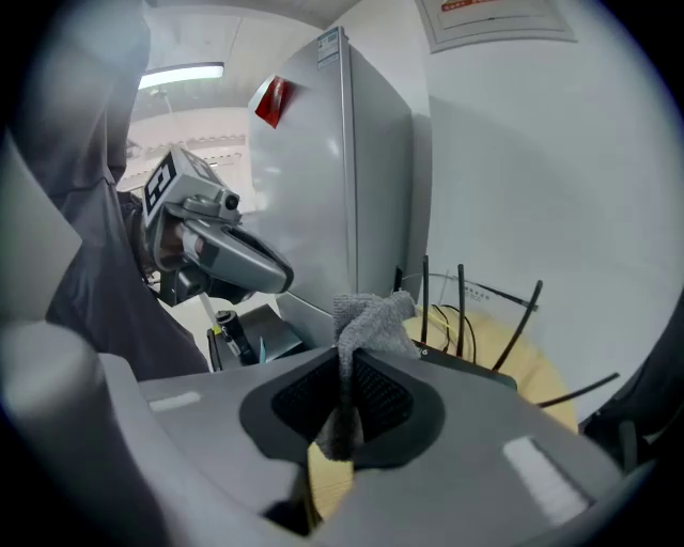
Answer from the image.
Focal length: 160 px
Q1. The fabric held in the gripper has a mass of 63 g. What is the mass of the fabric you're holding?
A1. The fabric has a mass of 63 g.

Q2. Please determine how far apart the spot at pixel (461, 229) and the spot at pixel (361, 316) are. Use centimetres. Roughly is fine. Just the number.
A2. 51

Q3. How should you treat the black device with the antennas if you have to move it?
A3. I should hold it by its body and avoid bending the antennas or tugging any attached cables.

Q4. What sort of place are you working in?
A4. I'm indoors, in a room with white walls and a lit ceiling light.

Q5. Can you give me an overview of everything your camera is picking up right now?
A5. My gripper is in the foreground with a piece of grey fabric at its jaws, and behind it is a black device with several upright antennas on a light yellow surface. A tall silver-grey cabinet-like appliance with a red item on its front stands against a white wall. On the left there is another gripper-like device with a black-and-white square marker, next to someone in dark clothing.

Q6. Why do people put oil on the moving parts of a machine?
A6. Oil reduces friction between the parts, so they run more smoothly and wear out more slowly.

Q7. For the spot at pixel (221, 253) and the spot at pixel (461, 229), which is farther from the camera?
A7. spot at pixel (461, 229)

